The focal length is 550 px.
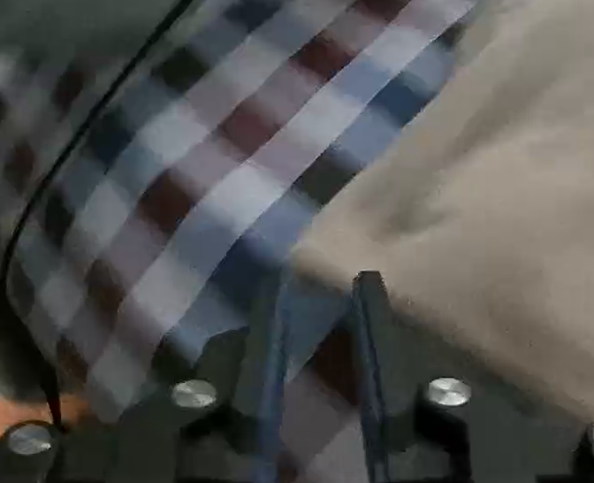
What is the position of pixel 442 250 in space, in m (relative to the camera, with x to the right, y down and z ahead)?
(0.051, 0.004, 0.187)

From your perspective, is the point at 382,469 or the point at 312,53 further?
the point at 312,53

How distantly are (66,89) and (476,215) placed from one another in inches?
8.81

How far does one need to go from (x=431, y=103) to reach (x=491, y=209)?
5.5 centimetres

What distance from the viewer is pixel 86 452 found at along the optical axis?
0.244ft

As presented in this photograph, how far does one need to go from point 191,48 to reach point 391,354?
8.82 inches

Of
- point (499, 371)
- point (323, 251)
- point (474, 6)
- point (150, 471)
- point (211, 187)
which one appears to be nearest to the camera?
point (150, 471)

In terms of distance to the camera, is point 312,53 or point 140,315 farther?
point 312,53

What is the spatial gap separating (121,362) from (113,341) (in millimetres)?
10

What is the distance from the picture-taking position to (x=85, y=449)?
0.246 feet

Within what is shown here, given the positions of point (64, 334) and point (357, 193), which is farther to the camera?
point (64, 334)

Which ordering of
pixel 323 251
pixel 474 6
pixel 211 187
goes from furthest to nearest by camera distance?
pixel 474 6, pixel 211 187, pixel 323 251

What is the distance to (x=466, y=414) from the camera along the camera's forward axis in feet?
0.246

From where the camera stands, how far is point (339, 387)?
0.631 ft

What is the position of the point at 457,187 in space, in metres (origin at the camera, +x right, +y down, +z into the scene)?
(0.060, -0.019, 0.197)

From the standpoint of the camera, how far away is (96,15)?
0.208m

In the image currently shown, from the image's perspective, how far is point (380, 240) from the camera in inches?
7.83

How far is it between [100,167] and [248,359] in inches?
7.33

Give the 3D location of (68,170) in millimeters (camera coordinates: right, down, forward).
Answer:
(-114, -32, 254)

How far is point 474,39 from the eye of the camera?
0.236 m

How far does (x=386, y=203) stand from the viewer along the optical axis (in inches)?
8.03

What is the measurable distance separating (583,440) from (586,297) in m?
0.122

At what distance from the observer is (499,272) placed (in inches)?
7.10
